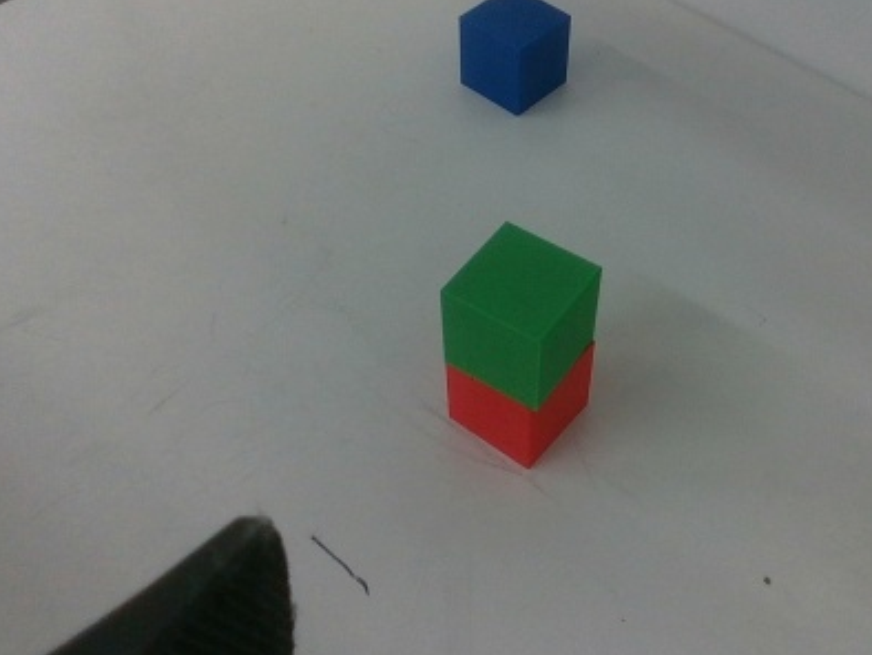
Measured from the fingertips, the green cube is 298 mm away.
